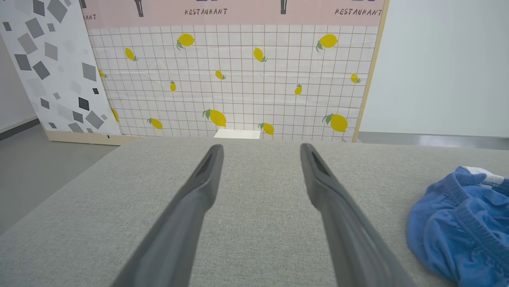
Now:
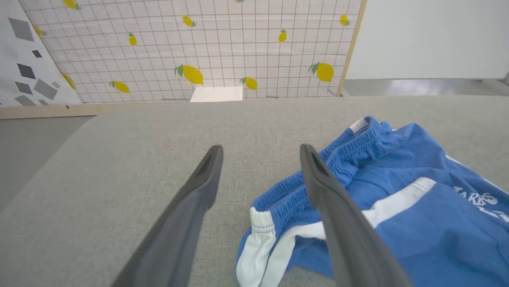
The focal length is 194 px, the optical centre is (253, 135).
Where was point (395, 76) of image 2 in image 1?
[414, 131]
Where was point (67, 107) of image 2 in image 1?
[108, 136]
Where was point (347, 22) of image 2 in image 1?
[358, 80]
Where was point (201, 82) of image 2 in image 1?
[224, 124]
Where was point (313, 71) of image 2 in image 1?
[327, 122]
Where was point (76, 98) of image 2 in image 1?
[117, 130]
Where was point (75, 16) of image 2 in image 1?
[132, 65]
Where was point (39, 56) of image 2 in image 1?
[97, 92]
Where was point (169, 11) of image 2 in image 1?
[205, 67]
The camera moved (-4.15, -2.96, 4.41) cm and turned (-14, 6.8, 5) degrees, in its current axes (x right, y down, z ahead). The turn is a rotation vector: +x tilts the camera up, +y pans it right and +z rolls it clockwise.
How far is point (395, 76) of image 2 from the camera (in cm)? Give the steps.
Same point in image 1: (414, 131)
Lens distortion: too large to triangulate
Depth ≈ 109.7 cm
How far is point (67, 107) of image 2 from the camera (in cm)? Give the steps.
Same point in image 1: (108, 136)
Lens distortion: too large to triangulate
Depth ≈ 96.6 cm
